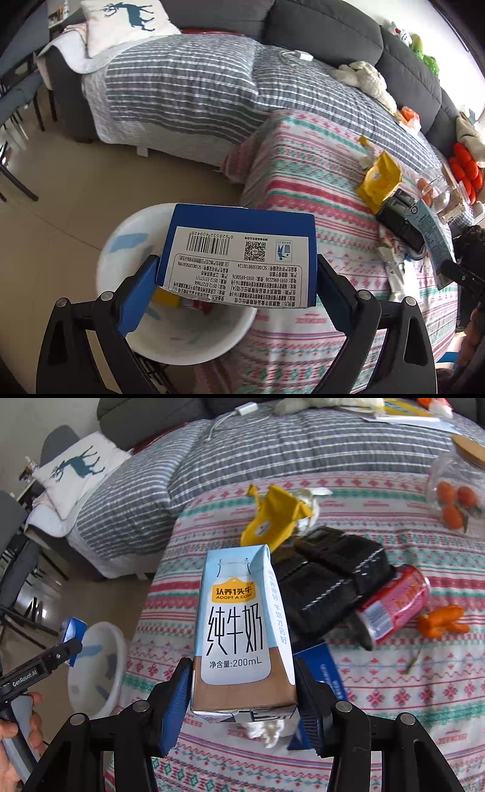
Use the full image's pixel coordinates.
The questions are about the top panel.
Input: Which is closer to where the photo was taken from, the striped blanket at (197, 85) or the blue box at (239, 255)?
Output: the blue box
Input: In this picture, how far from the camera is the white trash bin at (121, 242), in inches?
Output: 7.3 inches
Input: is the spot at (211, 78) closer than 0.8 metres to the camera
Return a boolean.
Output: true
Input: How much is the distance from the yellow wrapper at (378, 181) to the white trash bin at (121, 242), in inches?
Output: 15.7 inches
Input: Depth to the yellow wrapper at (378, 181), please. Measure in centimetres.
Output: 25.7 centimetres
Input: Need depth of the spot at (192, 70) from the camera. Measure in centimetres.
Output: 32.5 centimetres
